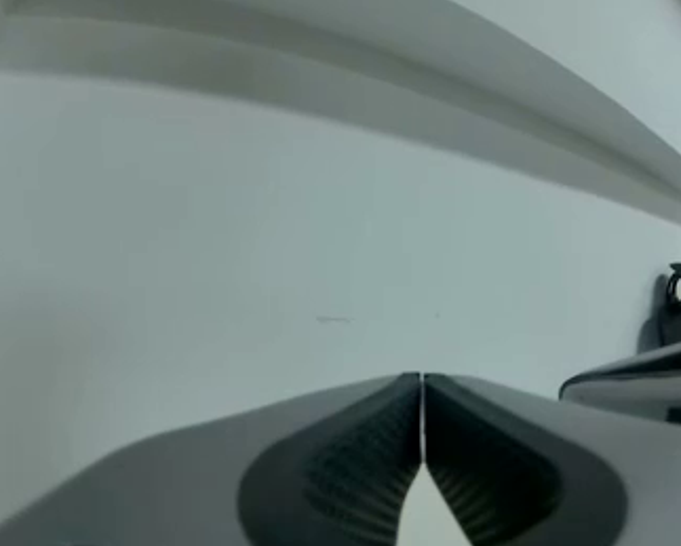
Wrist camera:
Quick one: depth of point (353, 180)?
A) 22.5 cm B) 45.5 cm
B
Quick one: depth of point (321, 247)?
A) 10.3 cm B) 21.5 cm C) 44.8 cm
C
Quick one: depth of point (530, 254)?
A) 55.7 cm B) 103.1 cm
A
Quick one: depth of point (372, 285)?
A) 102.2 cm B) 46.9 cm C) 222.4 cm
B
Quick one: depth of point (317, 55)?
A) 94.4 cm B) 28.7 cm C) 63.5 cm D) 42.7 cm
D
